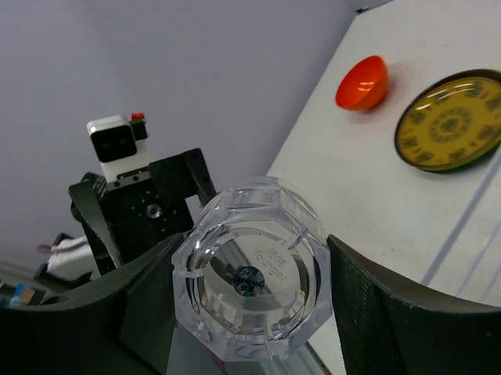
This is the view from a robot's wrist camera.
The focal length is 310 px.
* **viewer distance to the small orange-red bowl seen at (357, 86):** 61.1cm.
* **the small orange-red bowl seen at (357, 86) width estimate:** 10.3cm.
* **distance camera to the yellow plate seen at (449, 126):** 41.2cm.
